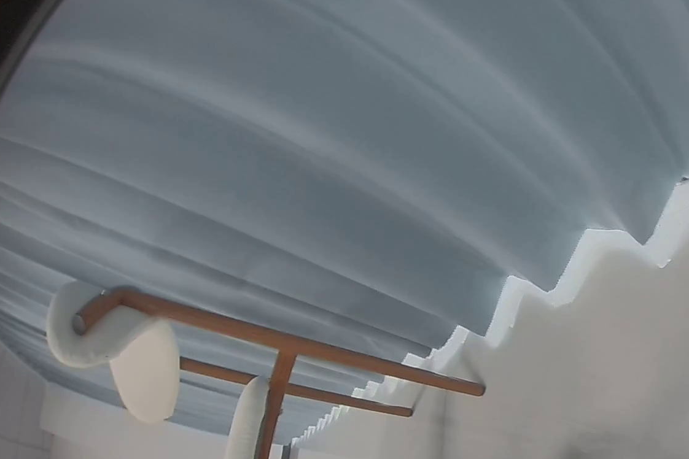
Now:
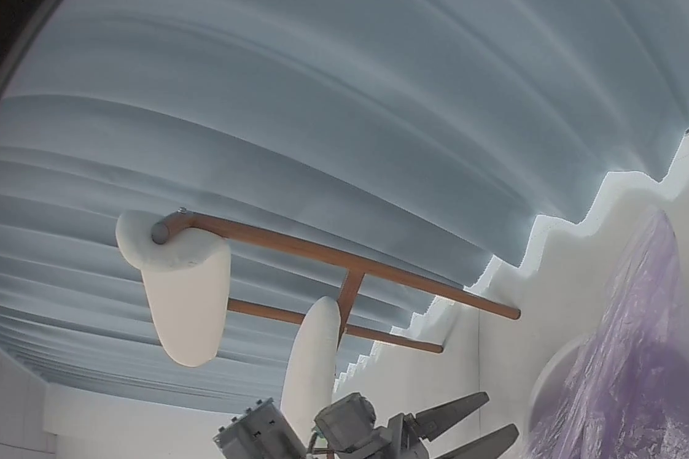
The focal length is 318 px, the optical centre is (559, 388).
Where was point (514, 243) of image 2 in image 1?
[481, 310]
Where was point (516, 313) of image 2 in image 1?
[480, 390]
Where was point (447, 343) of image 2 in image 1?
[417, 407]
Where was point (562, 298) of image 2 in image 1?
[529, 379]
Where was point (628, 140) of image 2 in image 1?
[602, 197]
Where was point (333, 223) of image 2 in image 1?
[284, 284]
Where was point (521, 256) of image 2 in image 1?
[488, 323]
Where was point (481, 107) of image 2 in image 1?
[417, 160]
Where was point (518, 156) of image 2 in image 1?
[468, 216]
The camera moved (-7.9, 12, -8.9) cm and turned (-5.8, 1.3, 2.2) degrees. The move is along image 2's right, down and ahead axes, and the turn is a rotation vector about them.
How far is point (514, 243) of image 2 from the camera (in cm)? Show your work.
Same point in image 1: (481, 310)
Lens distortion: too large to triangulate
Depth ~ 70.2 cm
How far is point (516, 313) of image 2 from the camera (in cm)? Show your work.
Same point in image 1: (480, 390)
Lens distortion: small
With the camera's turn undone = (480, 390) rotated by (5.8, -1.3, -2.2) degrees = (471, 361)
Disparity in y = 361 - 313 = 48 px
Pixels from centre = 361 - 388 = -27 px
Depth = (focal length * move down - pixels from centre * move ahead) / disparity = (318 * 12 - (-27) * (-8.9)) / 48 = (3816 - 240.3) / 48 = 3575.7 / 48 = 74.5 cm
